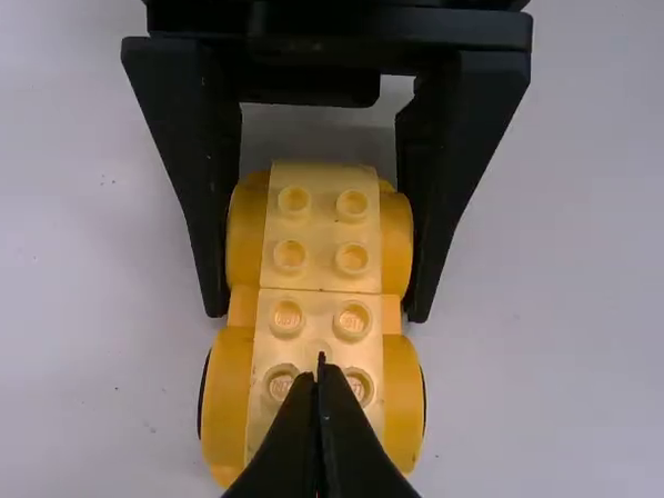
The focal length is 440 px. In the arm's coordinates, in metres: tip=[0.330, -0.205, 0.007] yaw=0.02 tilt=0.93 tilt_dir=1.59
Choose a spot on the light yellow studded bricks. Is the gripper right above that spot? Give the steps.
Light yellow studded bricks: pixel (325, 269)
Going straight down, the gripper lands at: (319, 411)
Gap right in the picture ≈ 0.002 m
Gap up in the picture ≈ 0.032 m
Picture right, in the arm's axes = (cos(yaw), sin(yaw)) = (cos(0.02), sin(0.02)) = (1.000, 0.020)
Picture up, in the arm's axes = (-sin(yaw), cos(yaw)) = (-0.020, 1.000)
Move = gap right · picture right + gap up · picture up = 0.002 · (1.000, 0.020) + 0.032 · (-0.020, 1.000) = (0.001, 0.032) m
New position = tip + move = (0.330, -0.205) + (0.001, 0.032) = (0.331, -0.173) m
Distance to move = √(0.001² + 0.032²) = 0.032 m
Lined up (within 0.02 m)? 0.032 ≥ 0.02, so no
